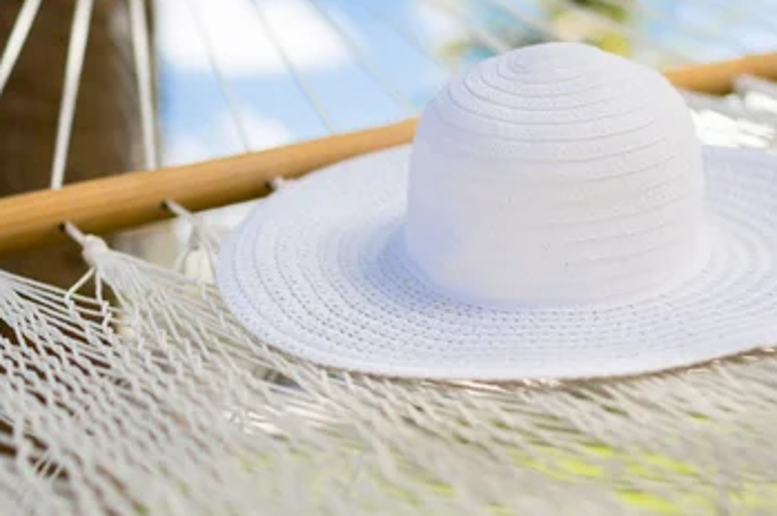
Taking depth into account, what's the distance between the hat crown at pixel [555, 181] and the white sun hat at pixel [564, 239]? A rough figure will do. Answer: ~0.04 m
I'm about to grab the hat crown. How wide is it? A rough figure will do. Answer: ~0.18 m
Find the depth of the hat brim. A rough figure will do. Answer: ~0.97 m
